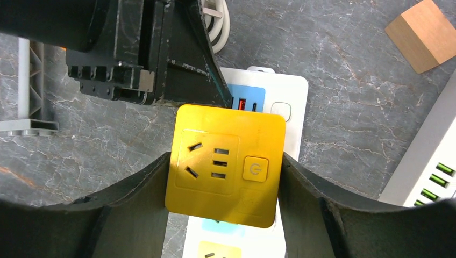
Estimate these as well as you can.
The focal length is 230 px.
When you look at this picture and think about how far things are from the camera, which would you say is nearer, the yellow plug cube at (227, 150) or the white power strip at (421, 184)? The yellow plug cube
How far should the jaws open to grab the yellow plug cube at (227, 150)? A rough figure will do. 2 inches
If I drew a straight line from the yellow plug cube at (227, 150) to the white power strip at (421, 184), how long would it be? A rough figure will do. 6 inches
